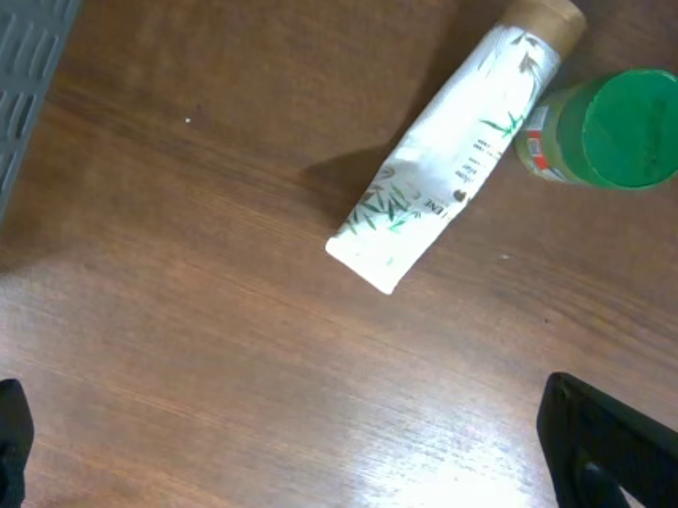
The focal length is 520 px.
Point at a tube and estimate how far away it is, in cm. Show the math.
Position in the image: (443, 157)
Edge pixels: (425, 109), (495, 161)
Apparent size = sqrt((495 - 425)**2 + (161 - 109)**2) = 87 px
Actual size ~ 5.8 cm
Depth = focal length * actual size / apparent size = 520 * 5.8 / 87 = 34.7 cm
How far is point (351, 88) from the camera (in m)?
0.353
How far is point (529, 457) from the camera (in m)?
0.400
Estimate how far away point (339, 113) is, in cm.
35.6
